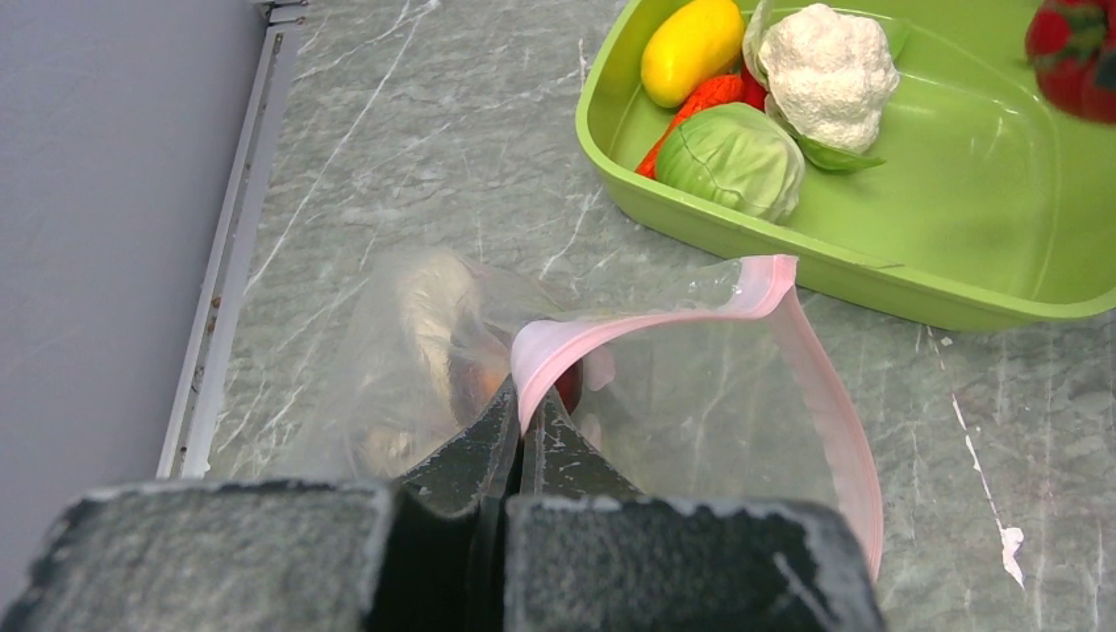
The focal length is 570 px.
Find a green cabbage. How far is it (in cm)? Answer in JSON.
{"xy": [731, 158], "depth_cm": 35.5}
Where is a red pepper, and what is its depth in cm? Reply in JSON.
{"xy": [731, 88], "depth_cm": 44.5}
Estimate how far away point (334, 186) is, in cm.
48.2
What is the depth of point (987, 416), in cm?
36.4
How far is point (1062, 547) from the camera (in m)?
0.330
